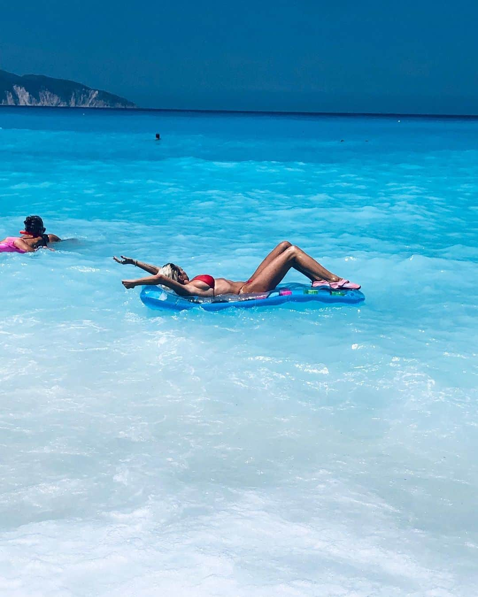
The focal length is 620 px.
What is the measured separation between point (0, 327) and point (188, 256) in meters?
3.64

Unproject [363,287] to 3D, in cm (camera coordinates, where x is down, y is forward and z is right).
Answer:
(-14, 789, 159)

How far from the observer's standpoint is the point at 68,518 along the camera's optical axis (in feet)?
11.4

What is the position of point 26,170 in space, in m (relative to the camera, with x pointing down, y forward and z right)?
(-3.96, 19.11, -6.57)

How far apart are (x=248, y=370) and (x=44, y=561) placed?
8.51 ft

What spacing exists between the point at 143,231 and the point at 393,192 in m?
7.61

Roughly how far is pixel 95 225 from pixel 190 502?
849cm

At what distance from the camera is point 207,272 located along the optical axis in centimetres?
850

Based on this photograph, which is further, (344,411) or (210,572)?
(344,411)

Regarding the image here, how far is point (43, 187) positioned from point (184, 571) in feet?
46.8

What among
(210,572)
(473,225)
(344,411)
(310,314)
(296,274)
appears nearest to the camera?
(210,572)

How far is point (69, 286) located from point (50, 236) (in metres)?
2.09

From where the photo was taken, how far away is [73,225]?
11.4m

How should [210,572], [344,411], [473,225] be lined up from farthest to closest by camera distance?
[473,225]
[344,411]
[210,572]

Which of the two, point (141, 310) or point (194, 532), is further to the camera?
point (141, 310)

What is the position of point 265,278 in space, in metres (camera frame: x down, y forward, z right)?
(-0.22, 6.77, 0.29)

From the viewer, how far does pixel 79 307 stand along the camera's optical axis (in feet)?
22.5

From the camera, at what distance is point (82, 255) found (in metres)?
9.00

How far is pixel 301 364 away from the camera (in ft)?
18.2

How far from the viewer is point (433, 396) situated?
501 centimetres

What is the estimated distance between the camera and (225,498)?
12.2 ft

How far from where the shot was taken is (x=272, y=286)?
684 centimetres

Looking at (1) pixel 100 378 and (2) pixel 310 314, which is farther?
(2) pixel 310 314
